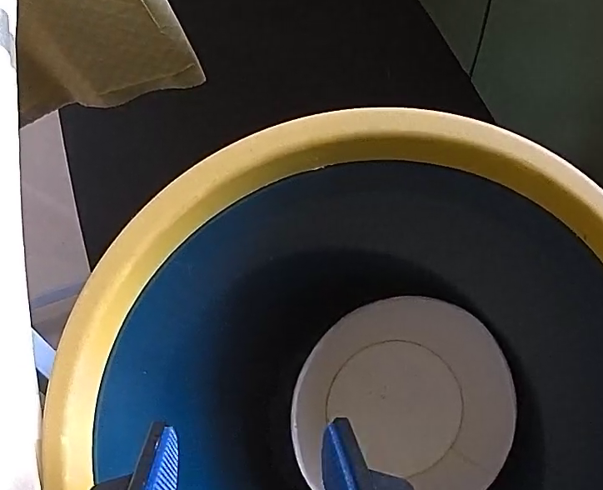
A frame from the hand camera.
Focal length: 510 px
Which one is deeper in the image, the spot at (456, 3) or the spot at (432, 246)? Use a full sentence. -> For the spot at (432, 246) versus the spot at (456, 3), the deeper object is the spot at (456, 3).
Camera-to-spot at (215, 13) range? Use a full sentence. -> The spot at (215, 13) sits 96.6 centimeters from the camera.
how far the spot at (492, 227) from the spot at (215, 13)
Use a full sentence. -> The vector from the spot at (492, 227) to the spot at (215, 13) has a length of 94.8 centimeters.
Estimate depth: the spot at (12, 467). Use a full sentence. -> Relative to the camera, the spot at (12, 467) sits at a depth of 12.5 centimeters.
